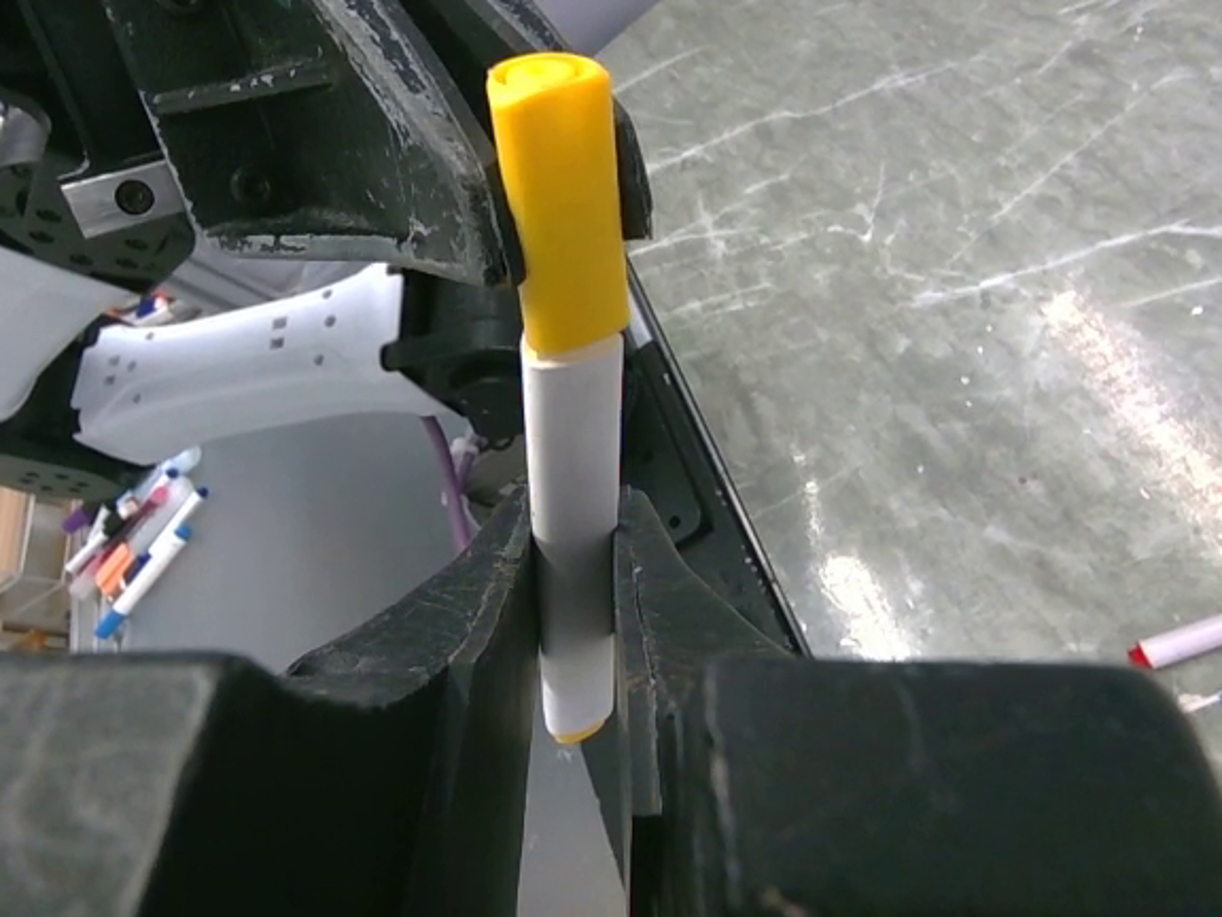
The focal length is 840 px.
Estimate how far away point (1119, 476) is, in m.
0.324
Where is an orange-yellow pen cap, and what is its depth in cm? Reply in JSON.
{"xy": [552, 107], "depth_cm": 7.9}
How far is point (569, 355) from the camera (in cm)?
9.7
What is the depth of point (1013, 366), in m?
0.360
